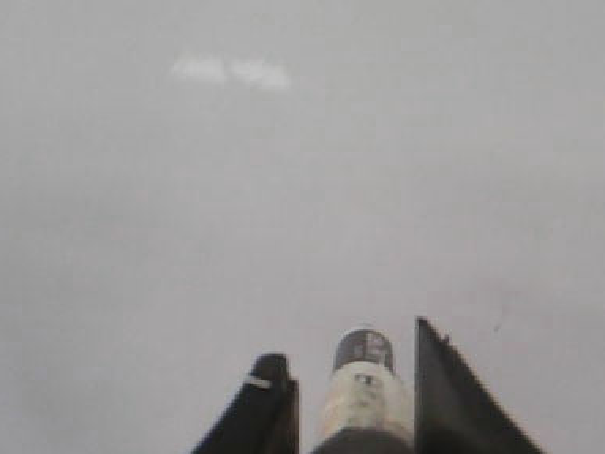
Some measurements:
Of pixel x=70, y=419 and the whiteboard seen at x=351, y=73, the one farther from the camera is pixel x=70, y=419.
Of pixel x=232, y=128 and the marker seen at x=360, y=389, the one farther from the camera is pixel x=232, y=128.
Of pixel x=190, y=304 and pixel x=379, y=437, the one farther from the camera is pixel x=190, y=304.
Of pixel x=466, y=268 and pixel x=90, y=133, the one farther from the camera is pixel x=90, y=133.
